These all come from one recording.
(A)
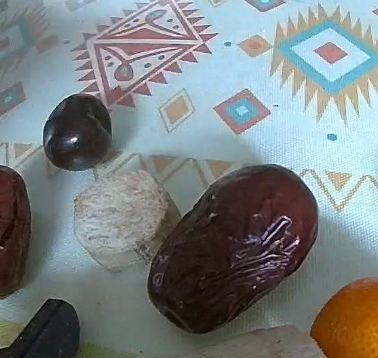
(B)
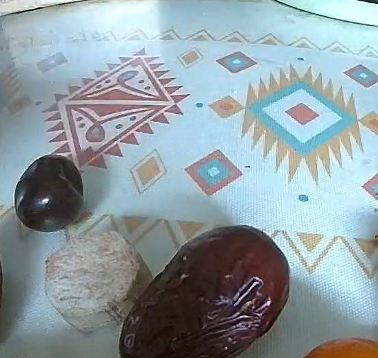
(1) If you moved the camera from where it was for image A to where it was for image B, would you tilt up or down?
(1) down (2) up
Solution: 2
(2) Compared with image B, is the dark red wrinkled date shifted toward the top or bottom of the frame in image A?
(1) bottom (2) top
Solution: 2
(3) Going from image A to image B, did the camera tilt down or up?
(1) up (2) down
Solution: 1
